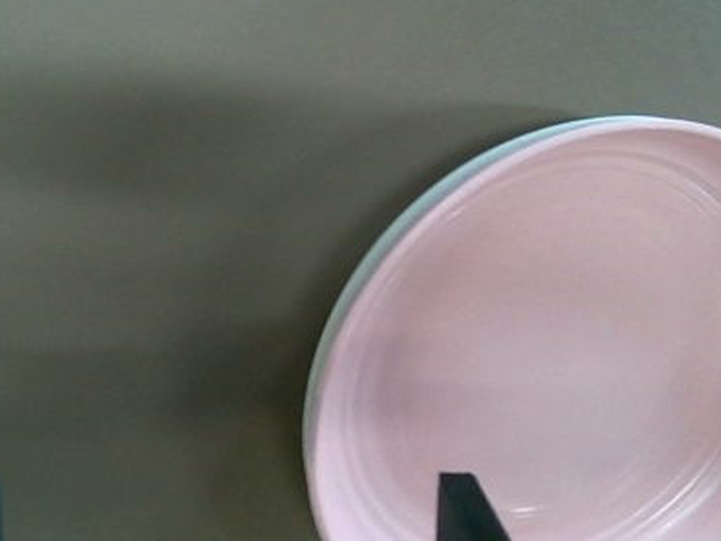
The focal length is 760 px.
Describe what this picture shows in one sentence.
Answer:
A round pink dish sits on top of a pale green one on a dull grey-green surface, with a dark pointed gripper tip showing at the bottom edge.
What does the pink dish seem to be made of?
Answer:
It seems to be made of smooth, slightly shiny plastic.
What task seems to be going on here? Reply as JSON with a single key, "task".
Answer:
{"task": "possibly picking up or handling stacked dishes"}
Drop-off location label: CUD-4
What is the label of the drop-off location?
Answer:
The drop-off location label is CUD-4.
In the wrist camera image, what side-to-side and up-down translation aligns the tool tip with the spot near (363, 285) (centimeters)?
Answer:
In the wrist camera view, aligning the jaws with the spot near (363, 285) takes a move of 4.1 centimetres to the right and 3.0 centimetres up.
